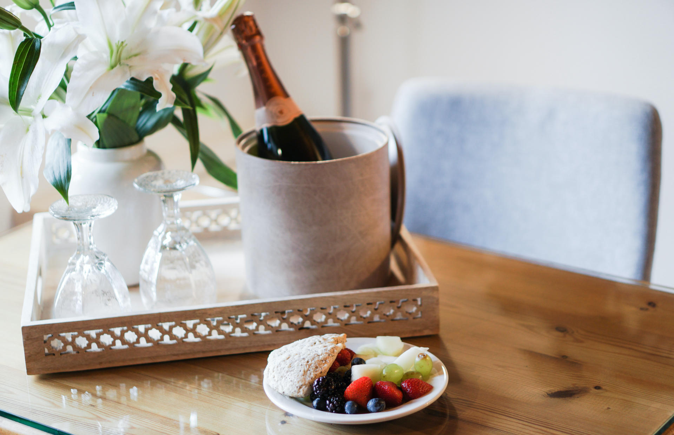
[request] Width of the white ceramic vase seen at (130,201) please.
[reply] 0.108m.
[request] Roughly how far is the dark green glass bottle seen at (275,104) from the wooden serving tray seen at (216,319) in the actual scene?
[reply] 0.314m.
[request] width check, the upside-down wine glass seen at (174,249) vs 0.033m: is it wider
Write 1 for yes and 0 for no.
[reply] 1
